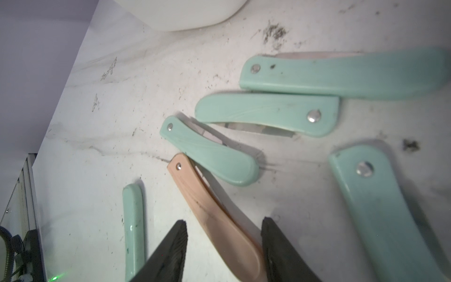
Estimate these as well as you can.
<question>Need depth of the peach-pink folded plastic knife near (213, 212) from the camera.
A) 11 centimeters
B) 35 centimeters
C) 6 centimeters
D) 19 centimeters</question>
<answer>A</answer>
